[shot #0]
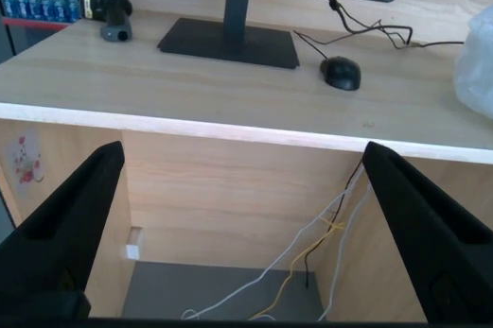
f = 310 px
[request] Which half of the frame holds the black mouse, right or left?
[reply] right
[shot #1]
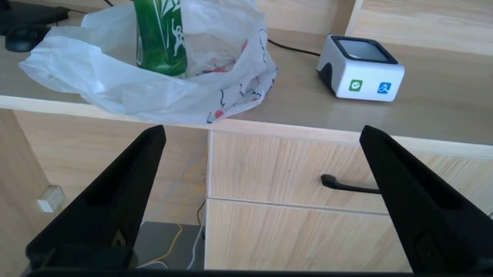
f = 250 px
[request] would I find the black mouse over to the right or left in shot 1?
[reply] left
